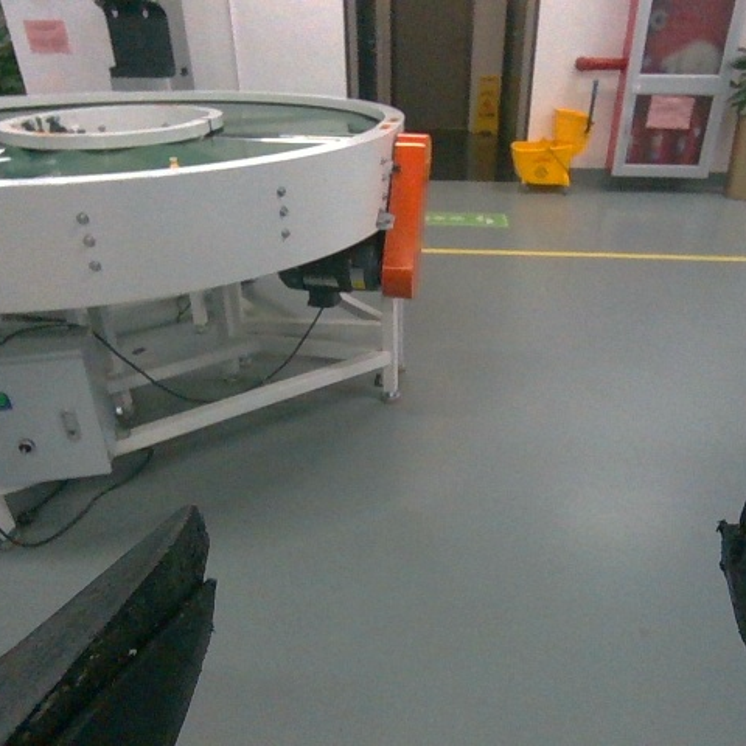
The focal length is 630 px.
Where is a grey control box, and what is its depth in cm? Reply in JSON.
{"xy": [34, 403], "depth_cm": 128.9}
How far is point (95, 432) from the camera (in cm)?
136.0
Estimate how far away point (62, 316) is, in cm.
153.2
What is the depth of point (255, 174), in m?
1.229
